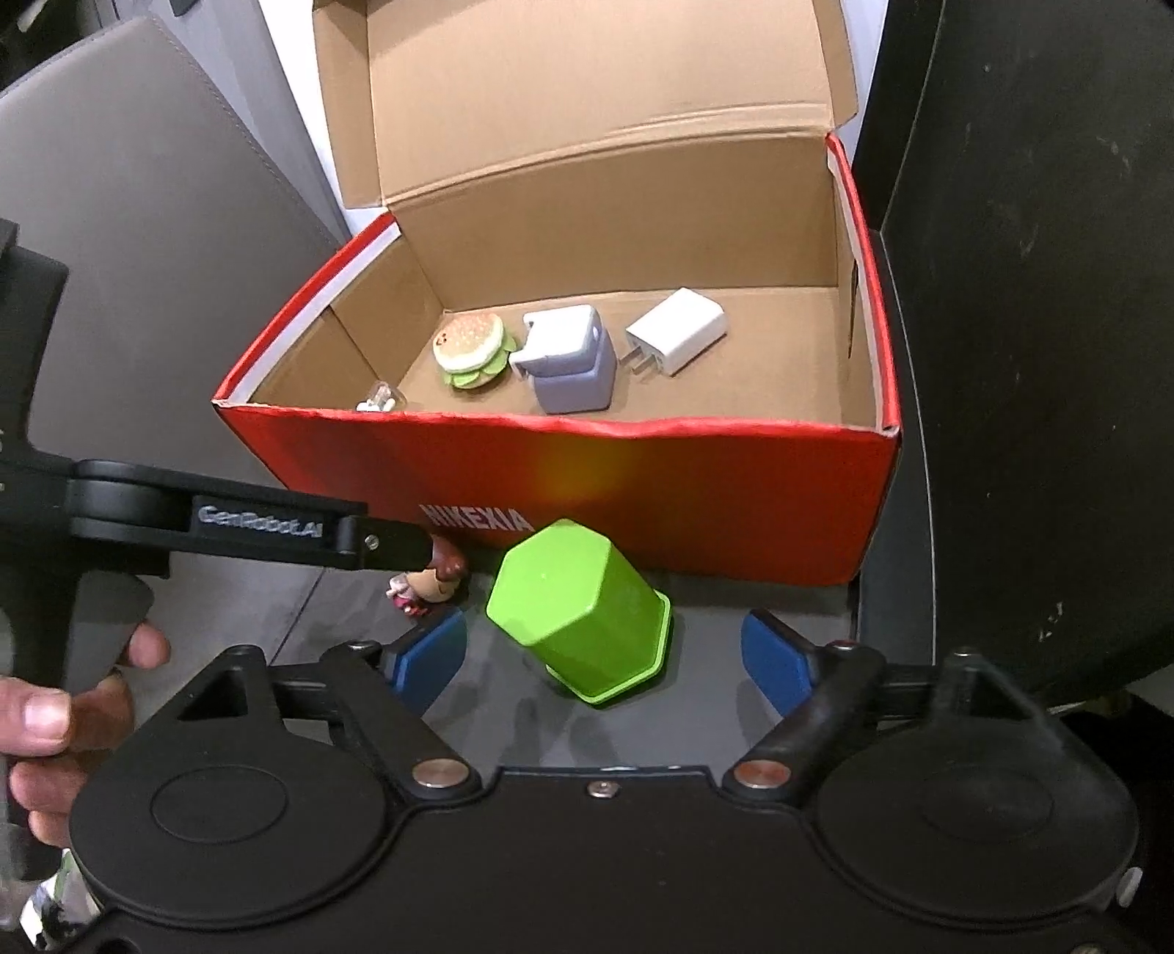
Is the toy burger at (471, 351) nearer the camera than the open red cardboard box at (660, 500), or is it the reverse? Closer: the open red cardboard box
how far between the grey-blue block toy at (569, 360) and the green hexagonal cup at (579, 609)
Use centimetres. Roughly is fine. approx 14 cm
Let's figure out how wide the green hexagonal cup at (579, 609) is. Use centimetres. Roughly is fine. It's about 4 cm across.
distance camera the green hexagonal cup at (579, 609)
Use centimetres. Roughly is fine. The camera is 16 cm from the green hexagonal cup at (579, 609).
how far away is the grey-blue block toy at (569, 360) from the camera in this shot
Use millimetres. 260 mm.
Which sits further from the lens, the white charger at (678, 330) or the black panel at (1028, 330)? The more distant is the white charger.
